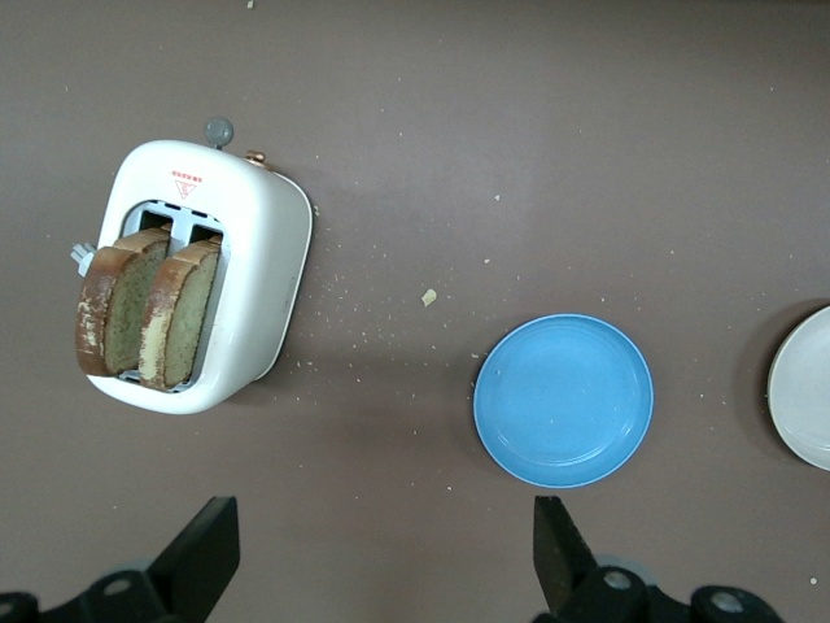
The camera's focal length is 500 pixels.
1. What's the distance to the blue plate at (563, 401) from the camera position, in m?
0.568 m or so.
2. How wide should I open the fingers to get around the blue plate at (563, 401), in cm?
I'd put it at 19.5 cm.
